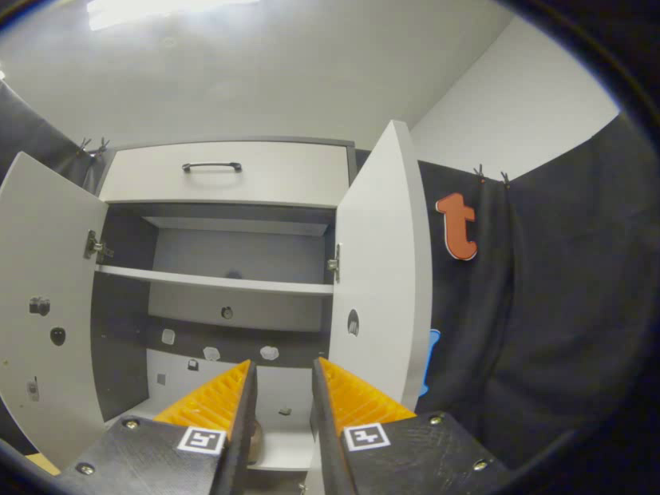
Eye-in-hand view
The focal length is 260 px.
the surface at (x=135, y=199) distance from viewpoint: 14.4in.
Euclidean the surface at (x=244, y=356)–the surface at (x=178, y=85): 92.5in.
the surface at (x=135, y=199) → the surface at (x=243, y=308) length: 16.8in.
the surface at (x=408, y=279) depth value: 6.8in.
range the surface at (x=408, y=279) to the surface at (x=474, y=152): 68.6in.
viewer distance to the surface at (x=452, y=164): 66.6in.
